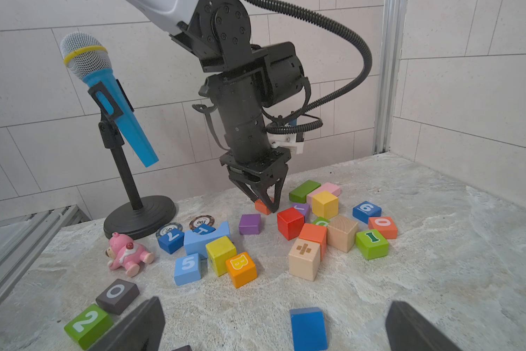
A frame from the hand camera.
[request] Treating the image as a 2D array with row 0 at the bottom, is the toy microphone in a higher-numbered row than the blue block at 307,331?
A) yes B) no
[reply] A)
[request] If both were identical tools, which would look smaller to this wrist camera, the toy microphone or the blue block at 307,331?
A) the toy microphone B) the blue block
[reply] A)
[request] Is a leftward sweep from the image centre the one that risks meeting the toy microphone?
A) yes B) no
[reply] A)
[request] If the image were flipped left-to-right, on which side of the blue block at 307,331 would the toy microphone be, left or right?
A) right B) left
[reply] A)
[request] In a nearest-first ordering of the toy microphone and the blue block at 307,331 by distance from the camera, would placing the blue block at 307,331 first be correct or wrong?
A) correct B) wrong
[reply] A)
